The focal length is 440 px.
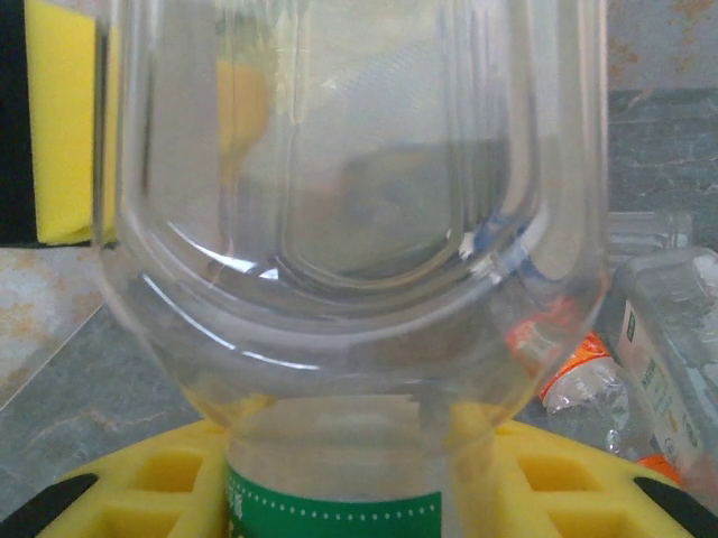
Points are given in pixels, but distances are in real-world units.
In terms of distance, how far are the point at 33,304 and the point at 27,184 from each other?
63.3cm

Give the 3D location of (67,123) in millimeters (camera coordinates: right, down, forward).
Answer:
(-70, -34, 103)

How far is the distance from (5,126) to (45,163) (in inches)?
0.47

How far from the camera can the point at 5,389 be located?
0.597m

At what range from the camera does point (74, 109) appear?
4.06 inches

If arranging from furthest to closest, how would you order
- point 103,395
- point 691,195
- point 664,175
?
point 103,395 > point 664,175 > point 691,195

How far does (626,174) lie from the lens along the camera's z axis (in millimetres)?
418

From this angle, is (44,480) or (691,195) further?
(44,480)

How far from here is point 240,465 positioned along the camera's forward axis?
6.5cm

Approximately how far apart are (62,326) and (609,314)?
70.2 cm

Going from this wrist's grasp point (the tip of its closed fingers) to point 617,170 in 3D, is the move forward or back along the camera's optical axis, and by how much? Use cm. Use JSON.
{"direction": "forward", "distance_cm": 33.1}

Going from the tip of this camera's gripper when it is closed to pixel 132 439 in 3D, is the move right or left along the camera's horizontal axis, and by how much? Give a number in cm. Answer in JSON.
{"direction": "left", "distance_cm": 22.5}

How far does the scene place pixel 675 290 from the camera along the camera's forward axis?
0.795 feet

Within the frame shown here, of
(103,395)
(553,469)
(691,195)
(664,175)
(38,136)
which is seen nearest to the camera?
(553,469)

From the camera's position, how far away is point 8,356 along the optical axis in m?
0.593

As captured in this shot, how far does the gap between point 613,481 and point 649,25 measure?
534mm

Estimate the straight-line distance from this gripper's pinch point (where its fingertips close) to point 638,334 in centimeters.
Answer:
23.1

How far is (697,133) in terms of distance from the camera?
419 mm

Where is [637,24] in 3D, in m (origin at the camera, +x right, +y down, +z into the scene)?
(0.282, -0.248, 0.446)

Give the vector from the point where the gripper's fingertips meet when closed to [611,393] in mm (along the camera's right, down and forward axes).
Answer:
(143, 39, 157)

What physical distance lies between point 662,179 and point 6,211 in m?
0.469

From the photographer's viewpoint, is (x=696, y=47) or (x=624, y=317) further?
(x=696, y=47)

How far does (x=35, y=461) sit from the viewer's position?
452 mm

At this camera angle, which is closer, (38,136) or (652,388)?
(38,136)

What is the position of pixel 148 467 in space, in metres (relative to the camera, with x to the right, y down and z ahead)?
(-0.033, 0.031, 0.067)

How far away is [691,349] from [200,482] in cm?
24.7

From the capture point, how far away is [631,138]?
1.461ft
